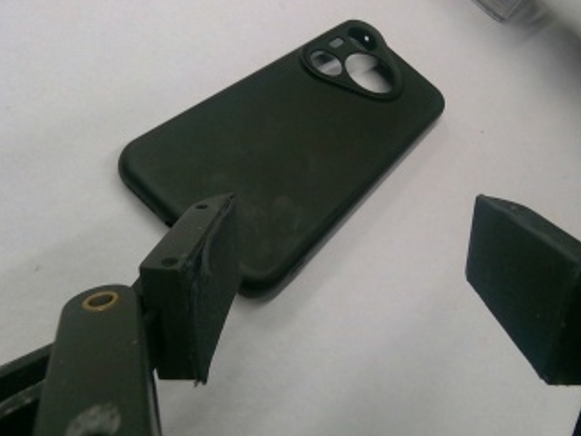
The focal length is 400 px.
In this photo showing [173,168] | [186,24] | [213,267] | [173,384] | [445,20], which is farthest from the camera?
[445,20]

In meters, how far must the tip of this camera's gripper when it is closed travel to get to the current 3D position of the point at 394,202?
0.084

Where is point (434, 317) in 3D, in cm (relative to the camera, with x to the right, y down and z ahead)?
(6.2, 4.2, 16.5)

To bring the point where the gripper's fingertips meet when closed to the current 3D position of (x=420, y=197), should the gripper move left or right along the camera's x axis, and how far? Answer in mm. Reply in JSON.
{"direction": "right", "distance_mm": 48}

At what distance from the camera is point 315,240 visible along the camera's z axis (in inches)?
6.07

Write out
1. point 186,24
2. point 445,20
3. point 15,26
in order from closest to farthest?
point 15,26 → point 186,24 → point 445,20

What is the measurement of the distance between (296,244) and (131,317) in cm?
8.8

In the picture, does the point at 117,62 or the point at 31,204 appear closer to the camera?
the point at 31,204

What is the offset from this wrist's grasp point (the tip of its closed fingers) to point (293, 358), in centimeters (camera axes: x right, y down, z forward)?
(-1.6, 4.8, 3.0)

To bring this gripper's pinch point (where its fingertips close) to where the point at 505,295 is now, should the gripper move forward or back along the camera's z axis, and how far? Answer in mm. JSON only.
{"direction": "back", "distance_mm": 23}

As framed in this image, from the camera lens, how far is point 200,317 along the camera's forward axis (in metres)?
0.077

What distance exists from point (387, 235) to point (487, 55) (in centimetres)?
18.5

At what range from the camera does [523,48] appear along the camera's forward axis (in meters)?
0.294

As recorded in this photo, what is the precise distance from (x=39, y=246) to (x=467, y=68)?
0.859 feet

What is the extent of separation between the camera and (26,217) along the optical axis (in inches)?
5.43

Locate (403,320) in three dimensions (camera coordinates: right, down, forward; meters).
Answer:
(0.047, 0.042, 0.159)

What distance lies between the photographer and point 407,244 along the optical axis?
0.583 feet

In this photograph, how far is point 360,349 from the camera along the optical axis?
149mm

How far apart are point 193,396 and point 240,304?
1.32 inches

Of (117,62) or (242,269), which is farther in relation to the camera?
(117,62)

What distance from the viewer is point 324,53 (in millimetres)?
207

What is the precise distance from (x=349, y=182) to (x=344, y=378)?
0.261 feet

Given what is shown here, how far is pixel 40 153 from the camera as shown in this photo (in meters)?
0.150

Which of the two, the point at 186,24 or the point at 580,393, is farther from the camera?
the point at 186,24

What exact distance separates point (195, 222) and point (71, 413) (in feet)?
0.156

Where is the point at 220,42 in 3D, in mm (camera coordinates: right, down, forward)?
(-35, -89, 202)

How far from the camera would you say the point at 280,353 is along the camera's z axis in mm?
140
